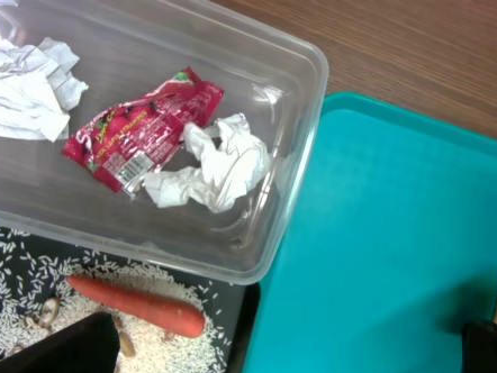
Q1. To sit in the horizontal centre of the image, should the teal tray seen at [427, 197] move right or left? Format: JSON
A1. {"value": "left"}

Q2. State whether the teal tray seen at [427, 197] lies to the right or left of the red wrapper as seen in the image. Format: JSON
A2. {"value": "right"}

